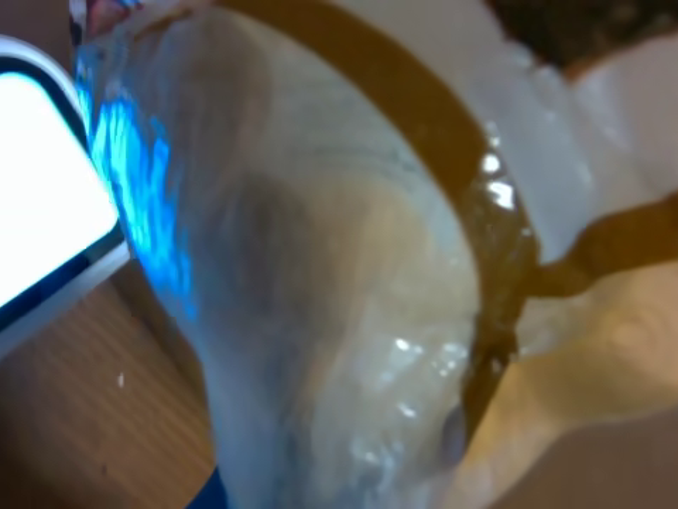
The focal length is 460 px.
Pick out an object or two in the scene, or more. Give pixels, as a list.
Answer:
- wrapped packet [326,269]

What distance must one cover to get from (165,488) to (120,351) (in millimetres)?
81

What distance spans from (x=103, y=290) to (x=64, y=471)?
93 mm

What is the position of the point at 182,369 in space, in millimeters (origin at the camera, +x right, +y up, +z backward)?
(-100, -73, -287)

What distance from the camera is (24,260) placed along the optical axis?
13.8 centimetres

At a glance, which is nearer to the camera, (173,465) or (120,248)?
(120,248)

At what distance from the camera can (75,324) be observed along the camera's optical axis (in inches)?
8.97

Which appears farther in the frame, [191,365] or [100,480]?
[191,365]

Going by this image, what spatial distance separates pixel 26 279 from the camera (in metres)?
0.14

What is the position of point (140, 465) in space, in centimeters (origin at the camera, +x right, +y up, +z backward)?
(-10.7, -11.4, -24.0)

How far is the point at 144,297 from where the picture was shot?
0.896ft

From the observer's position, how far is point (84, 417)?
21.8 cm

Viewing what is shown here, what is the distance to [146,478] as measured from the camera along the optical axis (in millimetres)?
241

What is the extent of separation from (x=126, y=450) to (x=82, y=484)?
0.092 ft

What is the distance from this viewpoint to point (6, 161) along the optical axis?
13.6cm

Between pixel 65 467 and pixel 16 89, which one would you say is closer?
pixel 16 89

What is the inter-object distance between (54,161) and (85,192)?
0.01 m

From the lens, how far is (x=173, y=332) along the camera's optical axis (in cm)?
28.6
